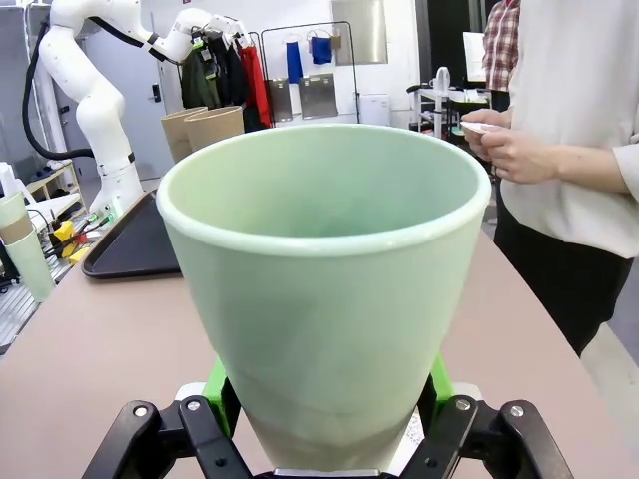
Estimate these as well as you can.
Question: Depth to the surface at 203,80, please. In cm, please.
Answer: 349.8 cm.

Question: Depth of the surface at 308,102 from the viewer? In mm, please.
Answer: 3977 mm.

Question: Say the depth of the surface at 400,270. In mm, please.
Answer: 61 mm.

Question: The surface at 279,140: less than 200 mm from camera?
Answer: Yes.

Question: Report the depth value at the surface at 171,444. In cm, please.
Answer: 9.3 cm.

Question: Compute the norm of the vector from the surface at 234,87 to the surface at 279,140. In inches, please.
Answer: 156.9 in.

